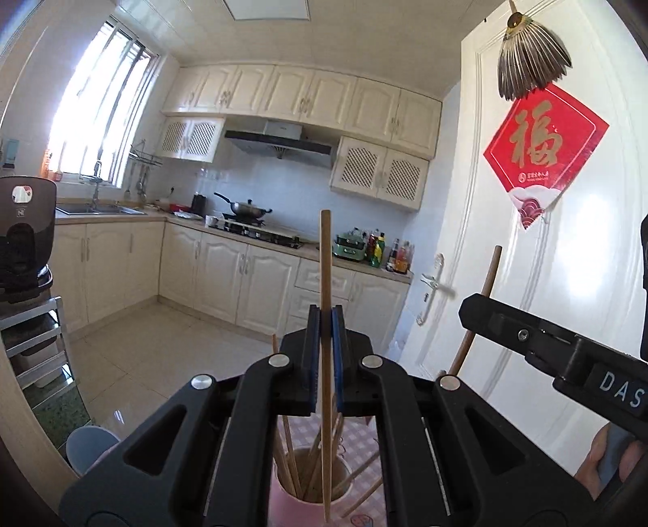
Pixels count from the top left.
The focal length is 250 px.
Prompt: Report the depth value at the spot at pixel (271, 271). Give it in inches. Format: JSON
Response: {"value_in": 69.6}

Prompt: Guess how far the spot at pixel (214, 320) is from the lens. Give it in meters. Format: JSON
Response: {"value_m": 1.835}

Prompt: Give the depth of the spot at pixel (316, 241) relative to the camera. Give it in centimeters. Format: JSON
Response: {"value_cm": 226.2}

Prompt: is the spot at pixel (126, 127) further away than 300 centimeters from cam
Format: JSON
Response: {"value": false}

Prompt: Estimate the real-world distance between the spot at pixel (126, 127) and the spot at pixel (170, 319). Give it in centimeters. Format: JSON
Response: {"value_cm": 175.5}

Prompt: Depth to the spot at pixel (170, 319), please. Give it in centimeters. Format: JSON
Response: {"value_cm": 166.2}

